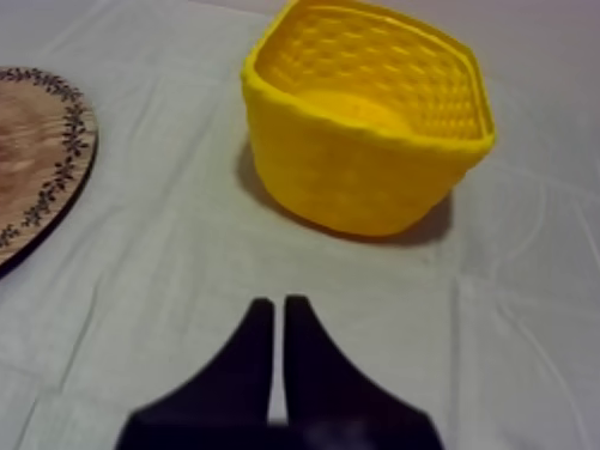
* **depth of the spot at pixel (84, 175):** 0.345 m
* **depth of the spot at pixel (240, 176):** 0.376 m
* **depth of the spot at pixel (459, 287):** 0.338 m
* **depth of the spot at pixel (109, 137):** 0.381 m
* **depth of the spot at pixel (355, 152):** 0.278 m
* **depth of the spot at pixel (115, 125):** 0.392 m
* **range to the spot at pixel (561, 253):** 0.386 m
